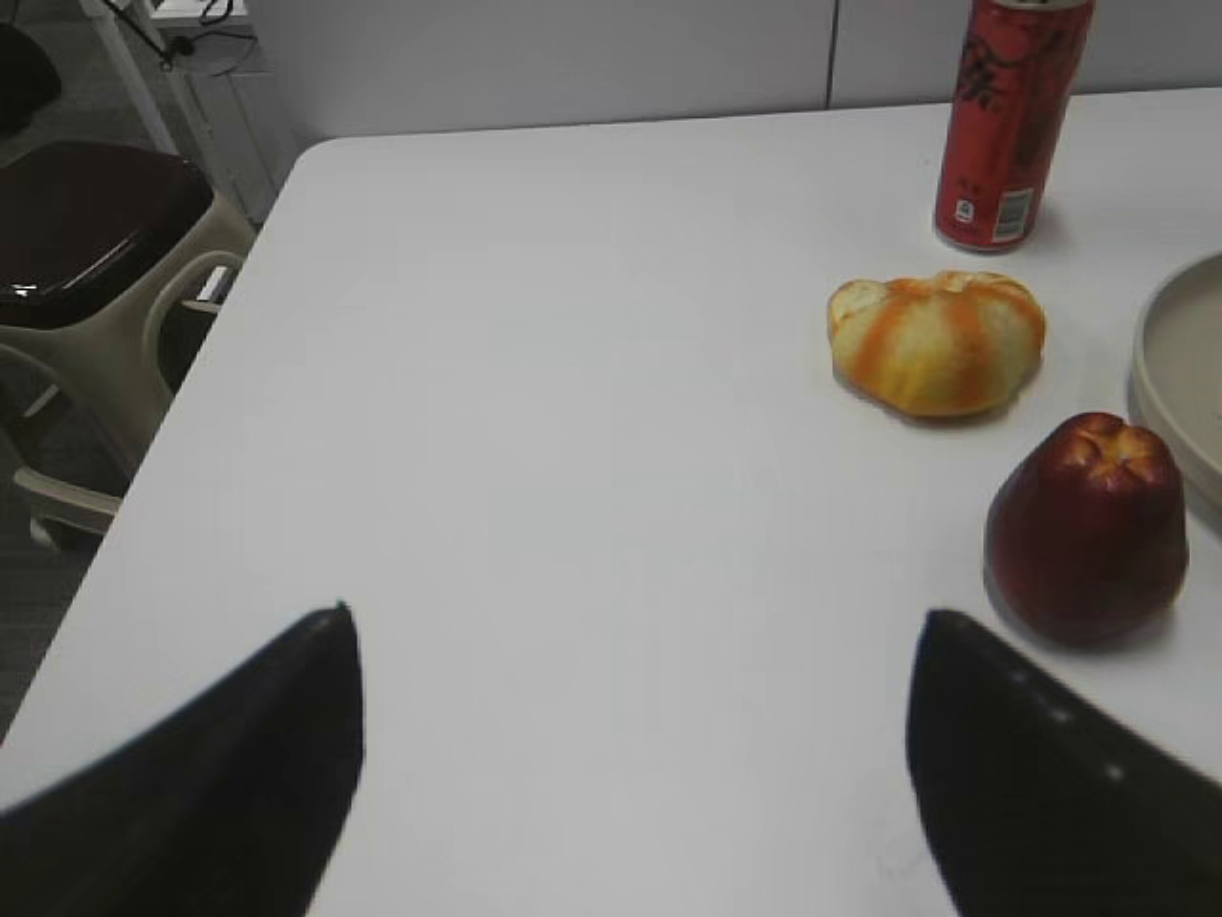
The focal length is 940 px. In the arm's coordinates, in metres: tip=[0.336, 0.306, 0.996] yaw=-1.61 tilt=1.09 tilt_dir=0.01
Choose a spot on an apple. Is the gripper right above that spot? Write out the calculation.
Apple: at (1085, 530)
Where the gripper would land: below the image
Gap right in the image ≈ 0.145 m
Gap up in the image ≈ 0.136 m
Image right, in the arm's axes = (cos(yaw), sin(yaw)) = (cos(-1.61), sin(-1.61)) = (-0.039, -0.999)
Image up, in the arm's axes = (-sin(yaw), cos(yaw)) = (0.999, -0.039)
Move = gap right × image right + gap up × image up = 0.145 × (-0.039, -0.999) + 0.136 × (0.999, -0.039) = (0.130, -0.150) m
Target = tip + move = (0.336, 0.306) + (0.130, -0.150) = (0.466, 0.156) m
Length of the move = √(0.130² + (-0.150)²) = 0.198 m
Lined up (within 0.02 m)? 0.198 ≥ 0.02, so no
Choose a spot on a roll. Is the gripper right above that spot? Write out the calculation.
Roll: at (940, 342)
Where the gripper would land: below the image
Gap right in the image ≈ 0.125 m
Gap up in the image ≈ 0.254 m
Image right, in the arm's axes = (cos(yaw), sin(yaw)) = (cos(-1.61), sin(-1.61)) = (-0.039, -0.999)
Image up, in the arm's axes = (-sin(yaw), cos(yaw)) = (0.999, -0.039)
Move = gap right × image right + gap up × image up = 0.125 × (-0.039, -0.999) + 0.254 × (0.999, -0.039) = (0.249, -0.135) m
Target = tip + move = (0.336, 0.306) + (0.249, -0.135) = (0.585, 0.171) m
Length of the move = √(0.249² + (-0.135)²) = 0.283 m
Lined up (within 0.02 m)? 0.283 ≥ 0.02, so no
